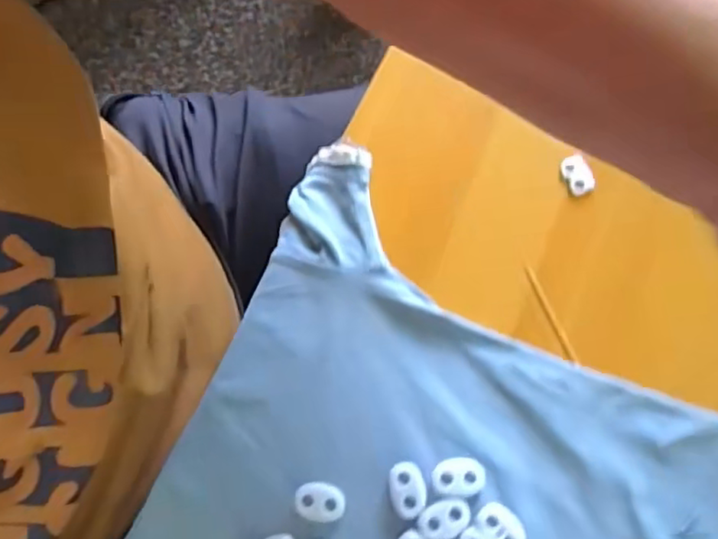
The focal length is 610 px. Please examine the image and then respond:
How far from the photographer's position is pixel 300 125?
40.7 centimetres

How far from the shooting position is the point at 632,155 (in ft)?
0.541

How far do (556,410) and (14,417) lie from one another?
8.41 inches

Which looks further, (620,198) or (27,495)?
(620,198)

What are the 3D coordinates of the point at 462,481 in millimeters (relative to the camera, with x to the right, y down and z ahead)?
(45, 92, 265)

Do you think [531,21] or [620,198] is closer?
[531,21]

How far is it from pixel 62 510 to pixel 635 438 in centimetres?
23.1

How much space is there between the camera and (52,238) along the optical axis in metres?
0.224

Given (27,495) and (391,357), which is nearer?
(27,495)

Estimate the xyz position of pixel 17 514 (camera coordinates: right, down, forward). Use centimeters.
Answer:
(-11.7, 8.4, 21.5)

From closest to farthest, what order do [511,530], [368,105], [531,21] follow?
1. [531,21]
2. [511,530]
3. [368,105]

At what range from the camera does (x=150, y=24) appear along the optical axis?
0.993 m

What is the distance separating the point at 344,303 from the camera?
11.48 inches

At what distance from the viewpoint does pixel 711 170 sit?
14.0cm

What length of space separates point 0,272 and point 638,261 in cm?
26.7

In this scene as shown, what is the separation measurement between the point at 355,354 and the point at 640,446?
0.435ft

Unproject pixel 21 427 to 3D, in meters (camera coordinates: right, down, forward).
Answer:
(-0.115, 0.054, 0.214)

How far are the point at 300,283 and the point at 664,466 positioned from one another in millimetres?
183

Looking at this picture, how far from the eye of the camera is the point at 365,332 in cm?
28.7

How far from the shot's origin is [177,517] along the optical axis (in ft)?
0.920

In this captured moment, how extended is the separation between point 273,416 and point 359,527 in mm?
61

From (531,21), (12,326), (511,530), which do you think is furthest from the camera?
(511,530)

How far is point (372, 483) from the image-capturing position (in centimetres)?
27.2
